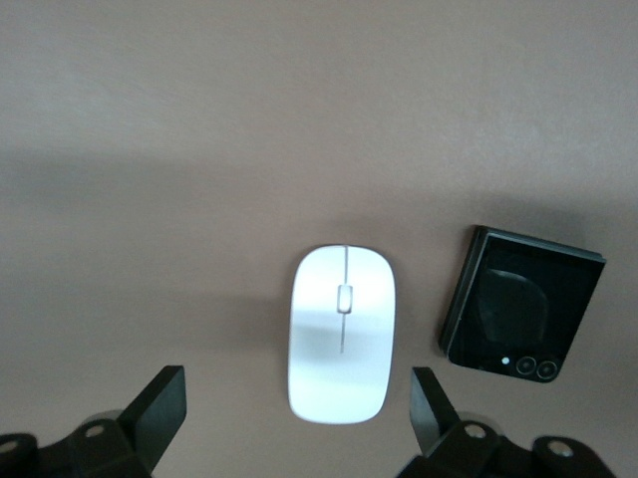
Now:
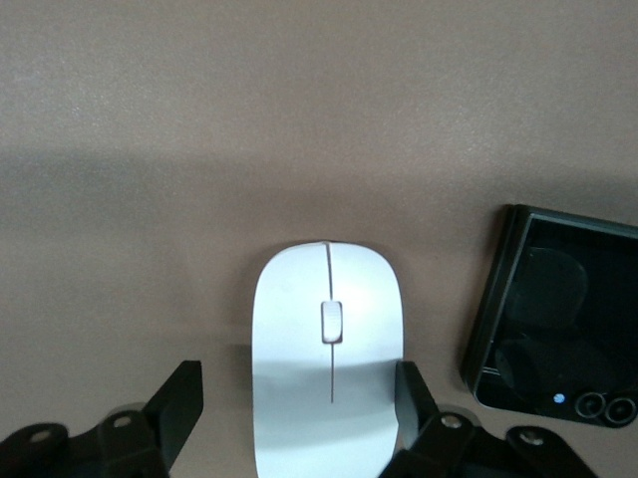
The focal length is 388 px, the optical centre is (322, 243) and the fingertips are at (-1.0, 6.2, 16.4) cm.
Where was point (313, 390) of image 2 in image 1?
[329, 342]
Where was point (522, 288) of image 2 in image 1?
[482, 283]
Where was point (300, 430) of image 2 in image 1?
[322, 371]
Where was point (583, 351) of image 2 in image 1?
[523, 327]
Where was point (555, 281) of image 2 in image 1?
[504, 279]
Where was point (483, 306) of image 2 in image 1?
[456, 295]
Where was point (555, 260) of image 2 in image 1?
[504, 266]
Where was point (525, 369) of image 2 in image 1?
[482, 339]
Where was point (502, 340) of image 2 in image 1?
[467, 318]
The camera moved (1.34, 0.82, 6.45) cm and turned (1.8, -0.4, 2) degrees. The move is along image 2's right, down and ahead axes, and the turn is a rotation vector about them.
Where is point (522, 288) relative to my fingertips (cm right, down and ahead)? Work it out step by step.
Match in image 1: (482, 283)
Lens distortion: small
Corrected for the turn = (482, 283) rotated by (-1.8, 0.4, -2) degrees = (487, 290)
Disparity in x = 487 - 522 = -35 px
Pixels from centre = 487 - 322 = 165 px
Depth = (focal length × move right - pixels from centre × move ahead) / disparity = (388 × 1.34 - 165 × 6.45) / (-35) = (519.92 - 1064.25) / (-35) = -544.33 / (-35) = 15.6 cm
Right of the camera = (x - centre x) × depth / focal length = (522 - 322) × 15.6 / 388 = 8.0 cm
Down from the camera = (y - centre y) × depth / focal length = (288 - 243) × 15.6 / 388 = 1.8 cm
From the fingertips = (right, down, depth) - fingertips = (8.0, 1.8, 15.6) - (-1.0, 6.2, 16.4) = (9.0, -4.4, -0.8) cm
Would the fingertips close on that exact spot? no
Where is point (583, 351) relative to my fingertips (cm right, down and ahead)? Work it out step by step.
Match in image 1: (523, 327)
Lens distortion: small
Corrected for the turn = (523, 327) rotated by (-1.8, 0.4, -2) degrees = (531, 333)
Disparity in x = 531 - 583 = -52 px
Pixels from centre = 531 - 322 = 209 px
Depth = (focal length × move right - pixels from centre × move ahead) / disparity = (388 × 1.34 - 209 × 6.45) / (-52) = (519.92 - 1348.05) / (-52) = -828.13 / (-52) = 15.9 cm
Right of the camera = (x - centre x) × depth / focal length = (583 - 322) × 15.9 / 388 = 10.7 cm
Down from the camera = (y - centre y) × depth / focal length = (351 - 243) × 15.9 / 388 = 4.4 cm
From the fingertips = (right, down, depth) - fingertips = (10.7, 4.4, 15.9) - (-1.0, 6.2, 16.4) = (11.7, -1.8, -0.5) cm
Would the fingertips close on that exact spot? no
